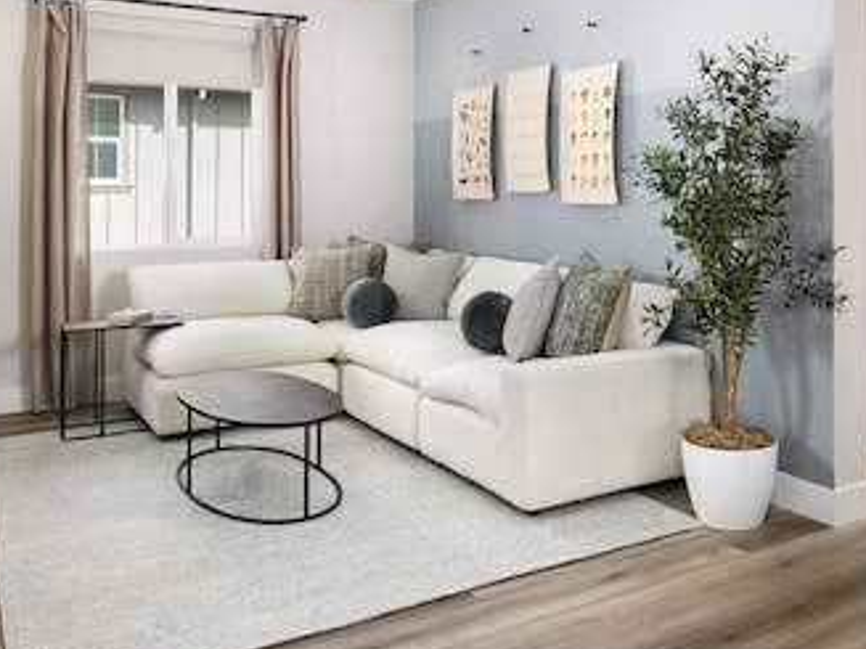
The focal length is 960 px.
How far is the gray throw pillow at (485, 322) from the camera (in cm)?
470.3
